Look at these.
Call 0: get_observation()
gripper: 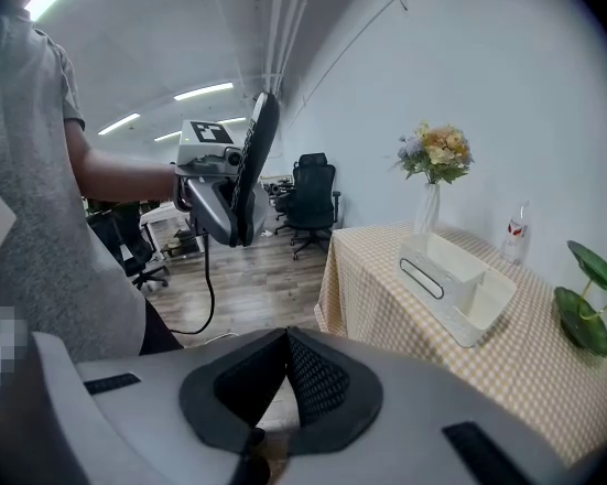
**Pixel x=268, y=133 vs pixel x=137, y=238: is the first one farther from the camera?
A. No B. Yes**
A.

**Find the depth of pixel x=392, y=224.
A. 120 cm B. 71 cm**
B.

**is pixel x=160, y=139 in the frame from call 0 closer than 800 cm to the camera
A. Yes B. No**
A.

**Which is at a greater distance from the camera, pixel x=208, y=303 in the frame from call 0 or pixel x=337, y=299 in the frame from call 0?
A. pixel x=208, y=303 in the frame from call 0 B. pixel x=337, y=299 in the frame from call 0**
A.

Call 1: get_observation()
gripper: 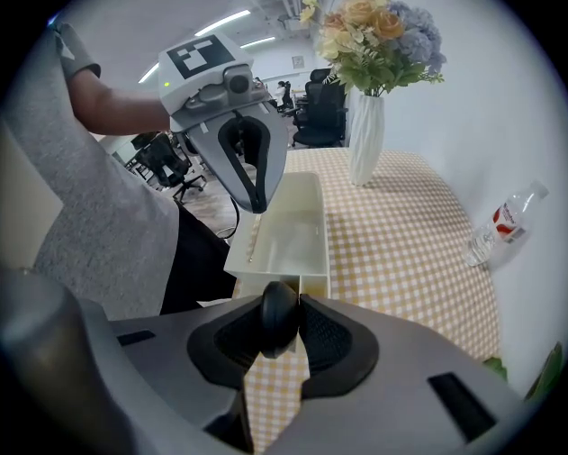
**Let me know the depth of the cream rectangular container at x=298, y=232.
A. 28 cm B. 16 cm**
A.

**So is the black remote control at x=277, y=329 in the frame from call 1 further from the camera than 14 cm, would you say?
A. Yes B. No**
B.

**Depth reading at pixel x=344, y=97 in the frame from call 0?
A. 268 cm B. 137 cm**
B.

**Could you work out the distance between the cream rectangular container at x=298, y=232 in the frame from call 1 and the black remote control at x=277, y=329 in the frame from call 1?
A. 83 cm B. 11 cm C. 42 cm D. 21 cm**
D.

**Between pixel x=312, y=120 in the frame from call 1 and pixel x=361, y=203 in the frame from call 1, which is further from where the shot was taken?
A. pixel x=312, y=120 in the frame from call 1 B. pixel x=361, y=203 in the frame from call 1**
A.

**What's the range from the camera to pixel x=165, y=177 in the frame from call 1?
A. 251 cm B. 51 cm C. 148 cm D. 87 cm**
C.

